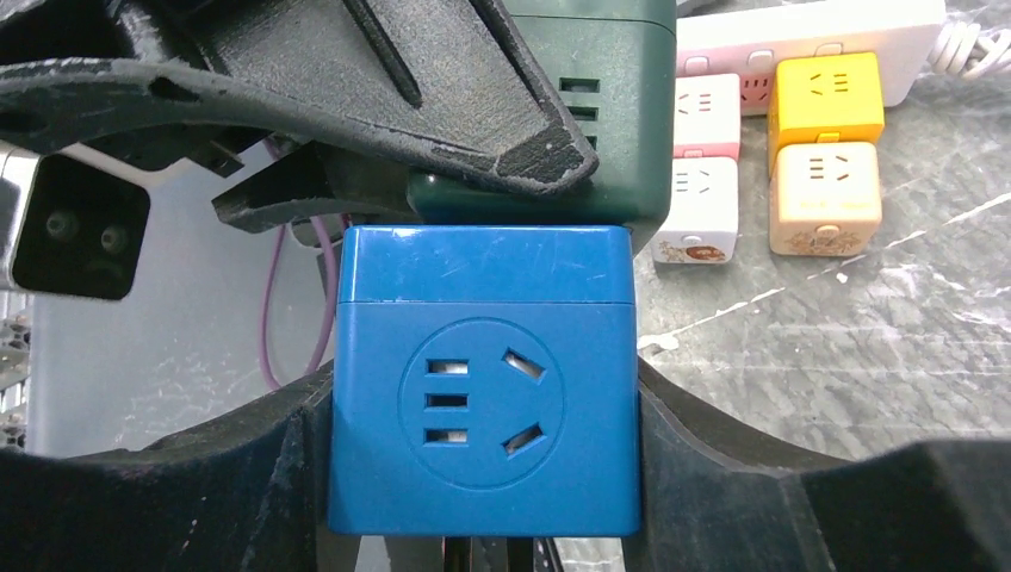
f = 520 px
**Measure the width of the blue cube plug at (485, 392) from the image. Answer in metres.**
Around 0.055 m across.

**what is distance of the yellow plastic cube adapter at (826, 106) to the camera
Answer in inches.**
Its depth is about 13.0 in.

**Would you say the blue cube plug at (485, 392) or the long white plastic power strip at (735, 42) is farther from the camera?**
The long white plastic power strip is farther.

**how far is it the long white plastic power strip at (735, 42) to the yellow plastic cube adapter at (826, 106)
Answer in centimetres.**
My estimate is 7.4 cm.

